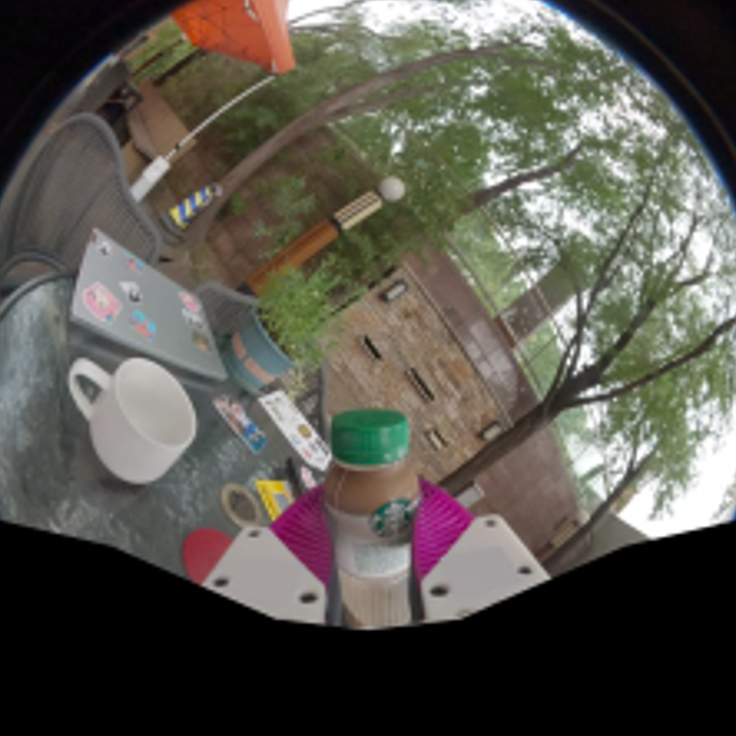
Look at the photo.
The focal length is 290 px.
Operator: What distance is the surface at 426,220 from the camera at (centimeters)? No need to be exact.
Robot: It's 249 cm away.
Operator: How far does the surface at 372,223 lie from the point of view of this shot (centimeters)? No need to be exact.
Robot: Around 251 cm.
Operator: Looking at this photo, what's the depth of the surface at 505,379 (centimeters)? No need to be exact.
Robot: About 365 cm.
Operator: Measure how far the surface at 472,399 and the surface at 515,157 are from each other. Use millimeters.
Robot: Roughly 3377 mm.
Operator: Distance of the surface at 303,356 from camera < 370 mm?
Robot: Nope.
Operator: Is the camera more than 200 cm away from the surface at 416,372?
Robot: Yep.
